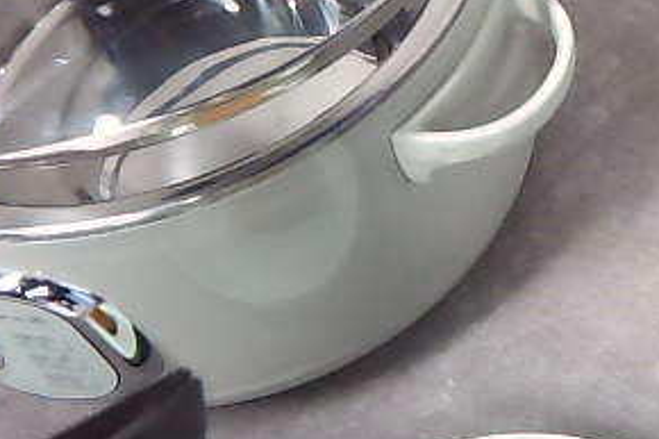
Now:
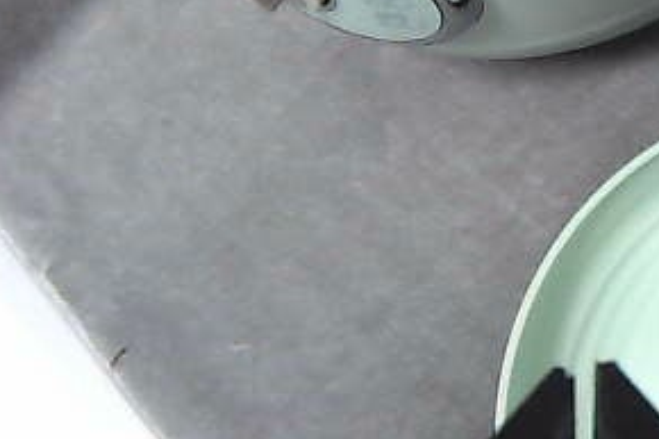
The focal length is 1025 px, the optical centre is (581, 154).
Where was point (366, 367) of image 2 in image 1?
out of view
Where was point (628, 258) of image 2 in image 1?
out of view
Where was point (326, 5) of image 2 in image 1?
out of view
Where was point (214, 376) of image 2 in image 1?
out of view
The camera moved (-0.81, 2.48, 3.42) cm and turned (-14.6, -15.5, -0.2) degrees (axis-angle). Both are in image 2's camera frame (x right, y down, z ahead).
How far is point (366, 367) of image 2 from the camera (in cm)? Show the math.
Same point in image 1: out of view, so can't triangulate
Estimated depth: about 35.9 cm
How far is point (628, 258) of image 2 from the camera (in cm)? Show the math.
Same point in image 1: out of view, so can't triangulate
Estimated depth: about 33.2 cm
